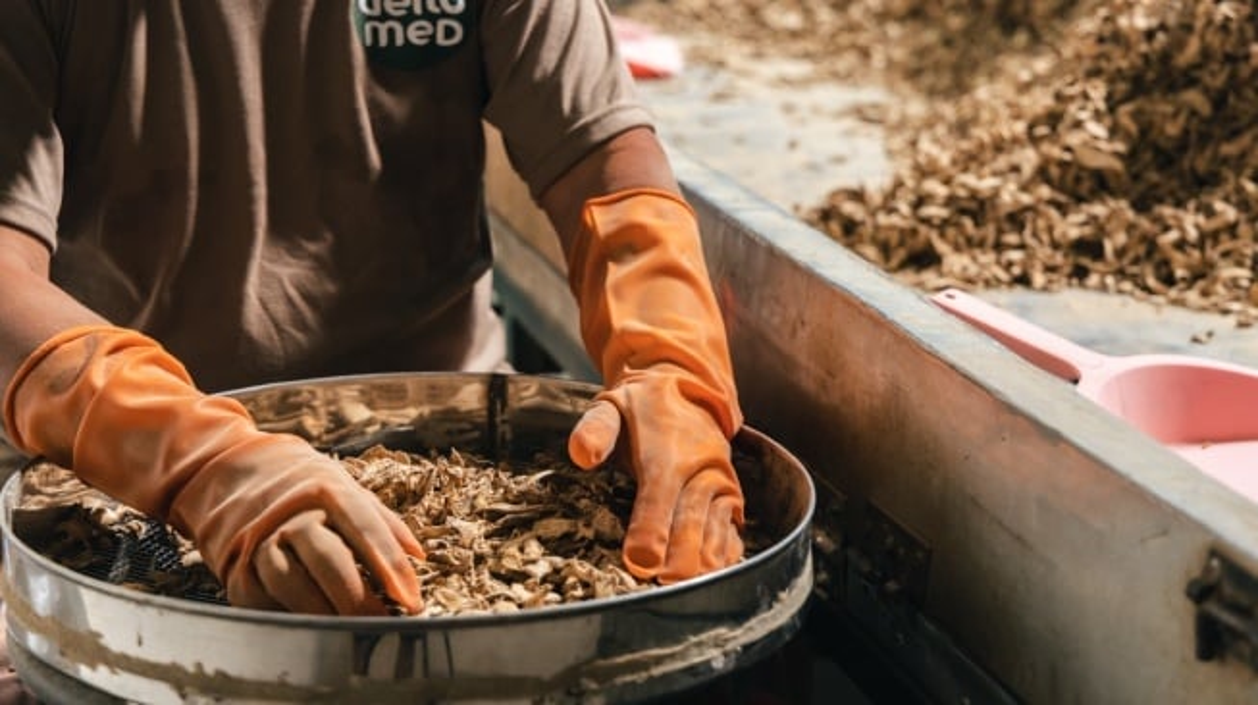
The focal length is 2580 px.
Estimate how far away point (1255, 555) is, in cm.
135.2
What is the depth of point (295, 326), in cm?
188.8
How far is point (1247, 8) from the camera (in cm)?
234.3
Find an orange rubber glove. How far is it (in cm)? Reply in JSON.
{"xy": [657, 382], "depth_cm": 163.5}
